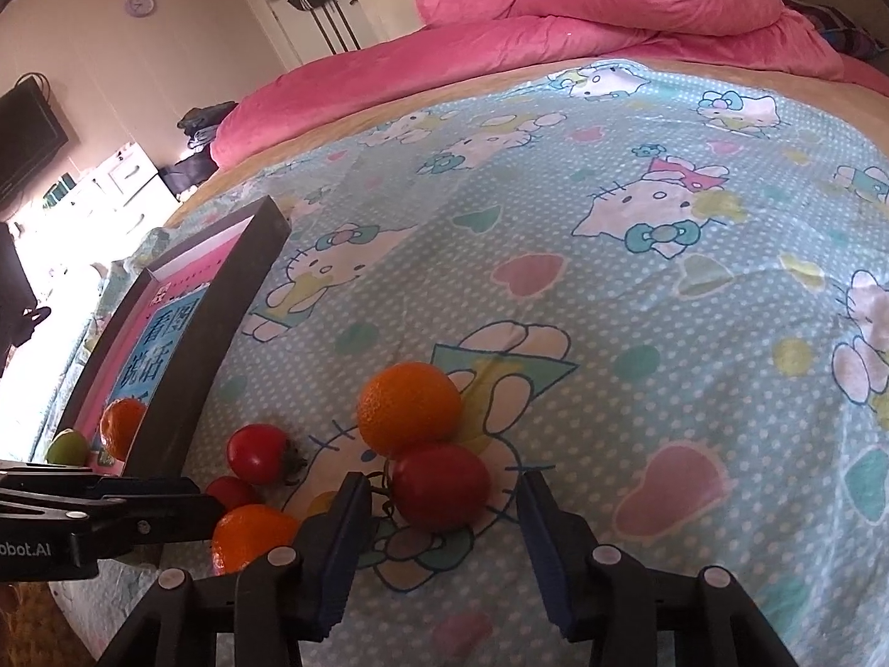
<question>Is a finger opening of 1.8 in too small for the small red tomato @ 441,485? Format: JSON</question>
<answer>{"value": false}</answer>
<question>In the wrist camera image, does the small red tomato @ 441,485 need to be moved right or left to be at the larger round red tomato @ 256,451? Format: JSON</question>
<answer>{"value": "left"}</answer>
